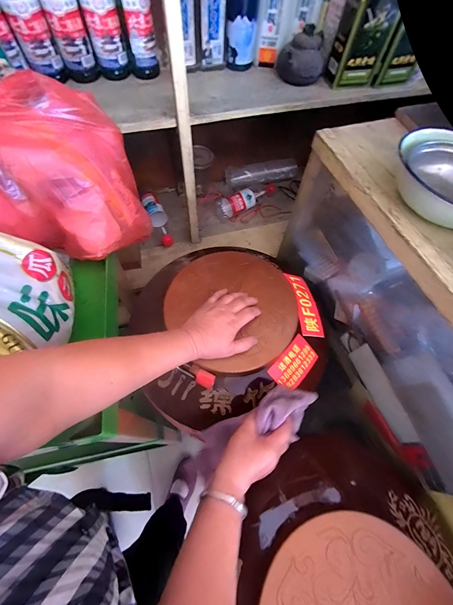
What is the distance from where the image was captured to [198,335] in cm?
38.5

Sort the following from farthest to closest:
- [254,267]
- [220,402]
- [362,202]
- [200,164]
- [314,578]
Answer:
1. [200,164]
2. [254,267]
3. [220,402]
4. [362,202]
5. [314,578]

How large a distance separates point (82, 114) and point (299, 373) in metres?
0.56

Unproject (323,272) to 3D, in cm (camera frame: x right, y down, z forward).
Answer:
(22.3, -7.0, 60.4)

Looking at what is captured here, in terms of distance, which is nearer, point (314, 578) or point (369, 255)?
point (314, 578)

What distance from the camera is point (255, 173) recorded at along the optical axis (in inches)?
35.23

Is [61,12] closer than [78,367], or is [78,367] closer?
[78,367]

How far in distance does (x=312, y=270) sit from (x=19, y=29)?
0.71m

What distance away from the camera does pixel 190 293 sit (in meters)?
0.47

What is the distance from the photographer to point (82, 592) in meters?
0.19

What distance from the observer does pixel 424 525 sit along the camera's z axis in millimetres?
377

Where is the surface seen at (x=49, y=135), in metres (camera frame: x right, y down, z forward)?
(-0.256, -0.242, 0.380)

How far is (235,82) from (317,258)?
1.440ft

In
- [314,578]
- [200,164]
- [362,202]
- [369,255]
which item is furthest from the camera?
[200,164]

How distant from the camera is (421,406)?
0.41 metres

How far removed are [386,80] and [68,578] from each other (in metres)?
0.92

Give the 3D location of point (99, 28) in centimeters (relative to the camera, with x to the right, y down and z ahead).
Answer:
(-23.4, -50.3, 48.2)

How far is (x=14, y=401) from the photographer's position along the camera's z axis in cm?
20.5

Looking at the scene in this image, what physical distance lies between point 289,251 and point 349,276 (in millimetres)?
151

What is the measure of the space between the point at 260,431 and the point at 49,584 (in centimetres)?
25.2

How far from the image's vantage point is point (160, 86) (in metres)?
0.57

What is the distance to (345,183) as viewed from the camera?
1.335 ft

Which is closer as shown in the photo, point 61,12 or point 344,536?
point 344,536
